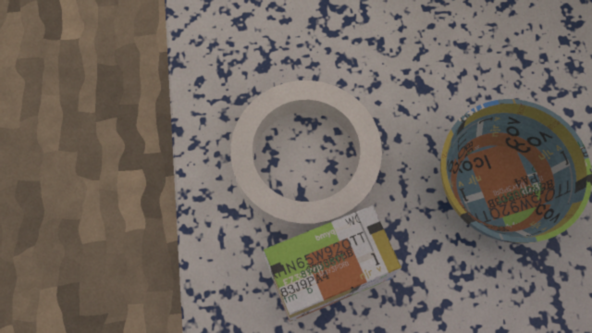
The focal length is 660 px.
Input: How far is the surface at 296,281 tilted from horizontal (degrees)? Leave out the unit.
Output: 0
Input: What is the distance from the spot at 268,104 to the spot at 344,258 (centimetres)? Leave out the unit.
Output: 13.0
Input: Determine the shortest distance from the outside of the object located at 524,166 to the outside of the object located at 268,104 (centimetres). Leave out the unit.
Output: 4.1
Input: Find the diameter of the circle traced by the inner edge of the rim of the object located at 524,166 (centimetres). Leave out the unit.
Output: 9.4
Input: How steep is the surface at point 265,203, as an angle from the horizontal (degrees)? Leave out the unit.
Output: 1
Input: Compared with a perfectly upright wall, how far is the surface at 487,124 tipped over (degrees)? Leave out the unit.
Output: 24
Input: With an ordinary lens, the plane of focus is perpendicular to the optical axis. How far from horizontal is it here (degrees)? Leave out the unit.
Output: 18
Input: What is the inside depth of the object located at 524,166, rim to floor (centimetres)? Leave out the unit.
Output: 4.0
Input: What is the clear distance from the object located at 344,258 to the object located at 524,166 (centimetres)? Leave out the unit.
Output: 5.1
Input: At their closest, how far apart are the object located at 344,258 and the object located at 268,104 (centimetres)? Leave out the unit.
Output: 0.7
